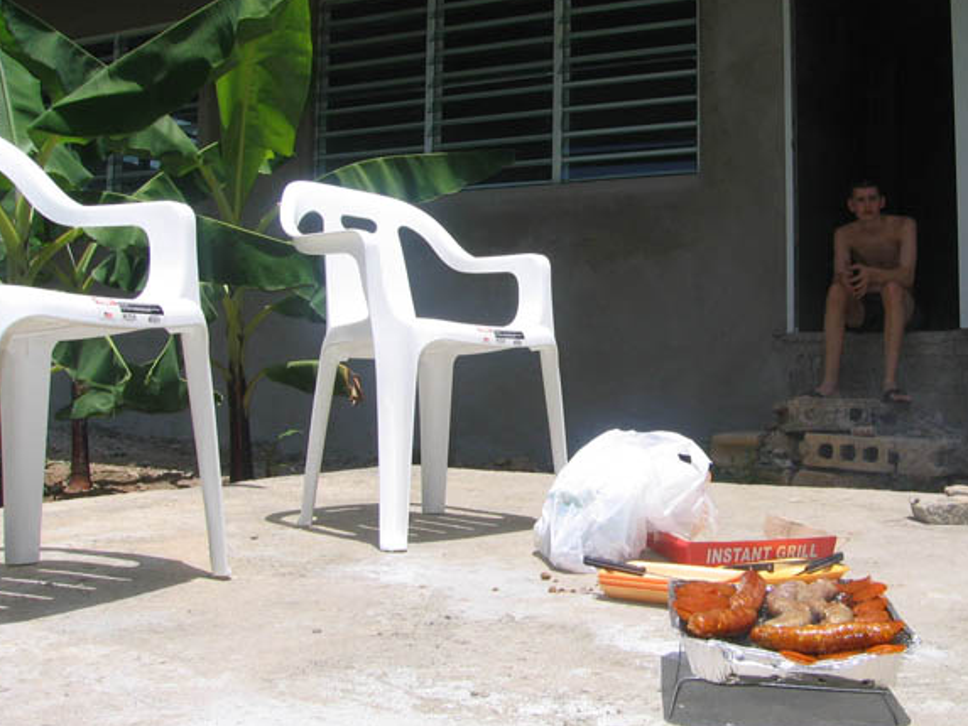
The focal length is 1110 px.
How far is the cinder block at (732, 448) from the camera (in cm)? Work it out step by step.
Opposite edges: (708, 447), (761, 447)
Real span ≈ 25.2 cm
Span in the image = 761 - 708 = 53 px
Depth = focal length * real span / span in the image = 1110 * 25.2 / 53 = 527.8 cm
